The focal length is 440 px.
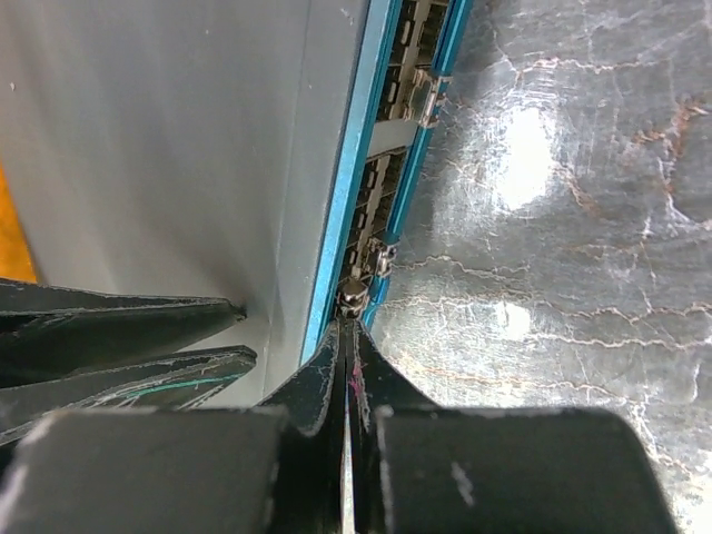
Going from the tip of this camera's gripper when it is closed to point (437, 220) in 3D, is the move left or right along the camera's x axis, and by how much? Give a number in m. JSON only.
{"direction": "right", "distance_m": 0.031}

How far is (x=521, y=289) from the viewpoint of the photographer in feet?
0.456

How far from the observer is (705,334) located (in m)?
0.111

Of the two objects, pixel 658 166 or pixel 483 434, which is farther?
pixel 658 166

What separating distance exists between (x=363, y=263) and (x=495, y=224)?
44 mm

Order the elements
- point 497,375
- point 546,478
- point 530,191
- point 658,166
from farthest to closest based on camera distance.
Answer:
point 497,375 > point 530,191 > point 658,166 > point 546,478

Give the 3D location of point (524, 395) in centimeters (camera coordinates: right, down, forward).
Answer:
(6.0, 4.5, 15.3)

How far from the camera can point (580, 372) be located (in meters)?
0.137

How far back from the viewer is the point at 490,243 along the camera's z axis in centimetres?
14.0

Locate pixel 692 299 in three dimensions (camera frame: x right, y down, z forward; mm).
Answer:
(87, 8, 110)

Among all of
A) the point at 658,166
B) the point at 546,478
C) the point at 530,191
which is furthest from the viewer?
the point at 530,191

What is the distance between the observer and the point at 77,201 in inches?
9.47

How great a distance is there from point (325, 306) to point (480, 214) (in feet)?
0.188

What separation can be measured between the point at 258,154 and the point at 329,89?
0.035 m

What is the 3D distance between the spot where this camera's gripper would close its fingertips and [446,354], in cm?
4.4

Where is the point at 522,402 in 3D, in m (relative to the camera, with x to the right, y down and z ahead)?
(0.060, 0.048, 0.154)

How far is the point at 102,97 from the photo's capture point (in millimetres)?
179

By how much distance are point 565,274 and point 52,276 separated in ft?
1.167

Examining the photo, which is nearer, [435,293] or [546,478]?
[546,478]

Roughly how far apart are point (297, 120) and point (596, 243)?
0.289ft

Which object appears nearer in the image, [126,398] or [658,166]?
[658,166]

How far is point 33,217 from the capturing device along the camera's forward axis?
1.006 feet

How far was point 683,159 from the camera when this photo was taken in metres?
0.101

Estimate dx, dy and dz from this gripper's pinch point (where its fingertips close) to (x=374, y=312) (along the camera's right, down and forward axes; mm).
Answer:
(10, -3, 23)

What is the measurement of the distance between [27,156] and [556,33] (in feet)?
0.978

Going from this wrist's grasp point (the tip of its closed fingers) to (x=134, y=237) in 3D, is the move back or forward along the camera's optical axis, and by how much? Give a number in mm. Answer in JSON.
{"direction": "forward", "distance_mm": 60}

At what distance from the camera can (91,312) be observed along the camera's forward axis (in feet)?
0.456
